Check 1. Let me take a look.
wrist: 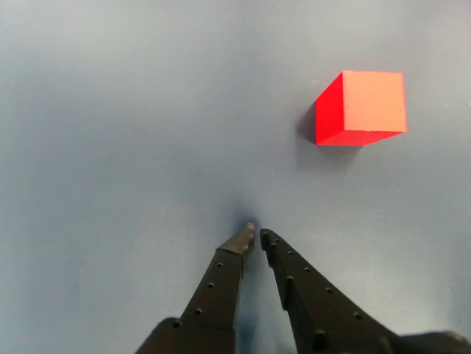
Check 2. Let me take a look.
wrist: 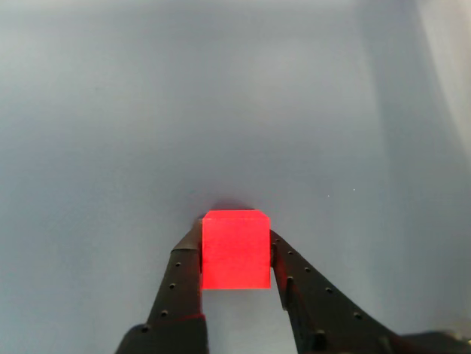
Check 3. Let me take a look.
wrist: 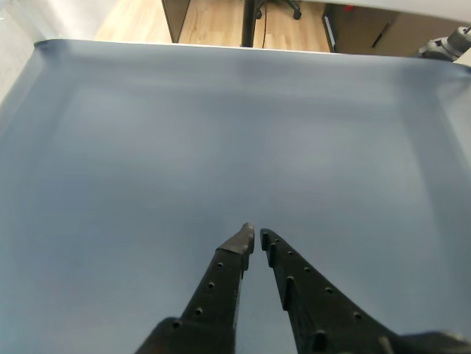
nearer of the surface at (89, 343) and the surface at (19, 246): the surface at (89, 343)
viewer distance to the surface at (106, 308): 18.7 cm
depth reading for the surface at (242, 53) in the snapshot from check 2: 15.9 cm
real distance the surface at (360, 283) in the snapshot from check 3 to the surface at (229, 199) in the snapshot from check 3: 17.4 cm
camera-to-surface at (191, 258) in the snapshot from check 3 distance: 21.1 cm
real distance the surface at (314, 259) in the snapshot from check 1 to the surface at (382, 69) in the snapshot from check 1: 15.3 cm
